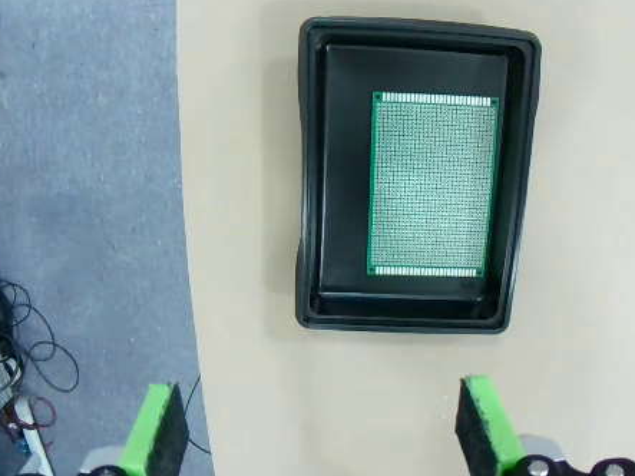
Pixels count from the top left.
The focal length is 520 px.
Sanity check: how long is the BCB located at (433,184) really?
roughly 117 millimeters

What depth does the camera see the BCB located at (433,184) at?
roughly 318 millimeters

